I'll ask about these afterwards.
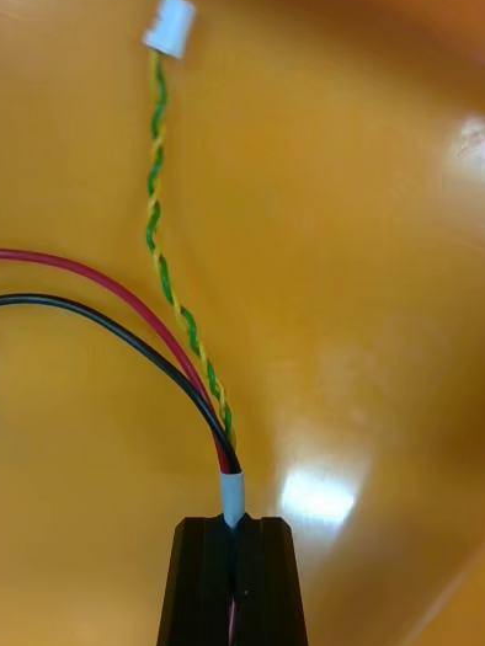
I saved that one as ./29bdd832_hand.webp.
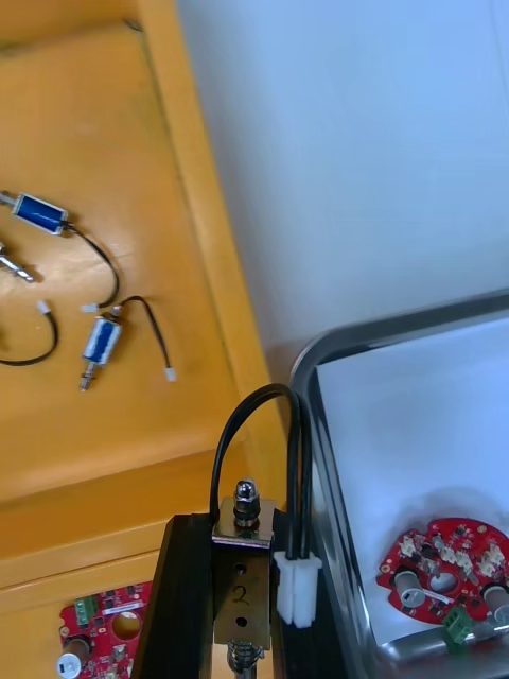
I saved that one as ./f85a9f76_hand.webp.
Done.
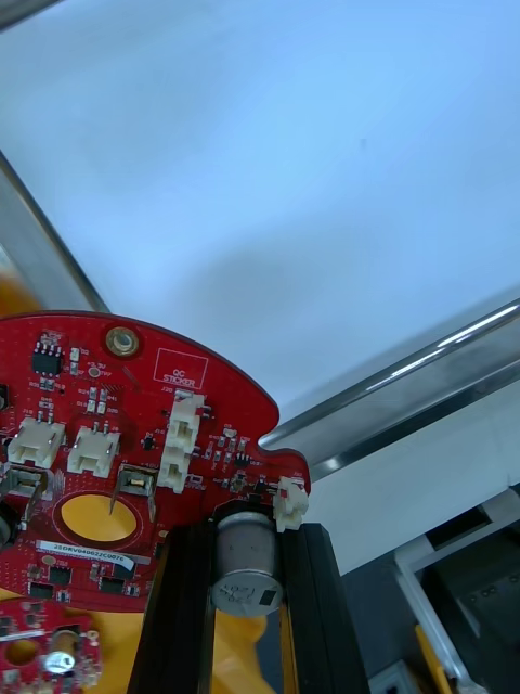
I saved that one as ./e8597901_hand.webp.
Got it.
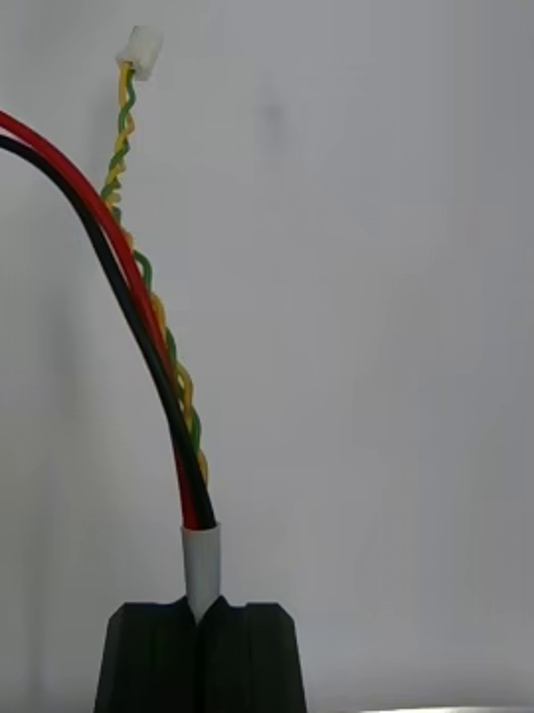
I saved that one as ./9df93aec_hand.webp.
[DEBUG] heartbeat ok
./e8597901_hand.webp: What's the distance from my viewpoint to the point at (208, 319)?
It's 21.2 cm away.
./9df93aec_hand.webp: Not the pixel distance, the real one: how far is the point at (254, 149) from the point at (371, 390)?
approx 6.3 cm
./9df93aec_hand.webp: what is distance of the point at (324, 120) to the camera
About 16.4 cm.
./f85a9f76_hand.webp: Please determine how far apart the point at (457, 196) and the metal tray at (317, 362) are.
Roughly 14.1 cm in a straight line.
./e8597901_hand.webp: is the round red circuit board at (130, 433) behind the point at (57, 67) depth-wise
no
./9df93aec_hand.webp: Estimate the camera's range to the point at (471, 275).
Close to 18.2 cm.
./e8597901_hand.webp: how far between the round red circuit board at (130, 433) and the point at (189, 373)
Approximately 2.0 cm.
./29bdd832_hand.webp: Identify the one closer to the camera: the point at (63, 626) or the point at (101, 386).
The point at (101, 386), I think.
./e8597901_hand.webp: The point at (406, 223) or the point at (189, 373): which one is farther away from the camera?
It would be the point at (406, 223).
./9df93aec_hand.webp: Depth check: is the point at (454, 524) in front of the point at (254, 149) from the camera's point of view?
no
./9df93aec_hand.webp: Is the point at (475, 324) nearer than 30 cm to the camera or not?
yes
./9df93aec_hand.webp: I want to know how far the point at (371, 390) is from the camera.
Close to 18.9 cm.
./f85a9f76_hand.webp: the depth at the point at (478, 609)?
Estimated at 28.7 cm.
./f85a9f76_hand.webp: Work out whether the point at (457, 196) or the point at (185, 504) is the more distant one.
The point at (457, 196) is the more distant one.
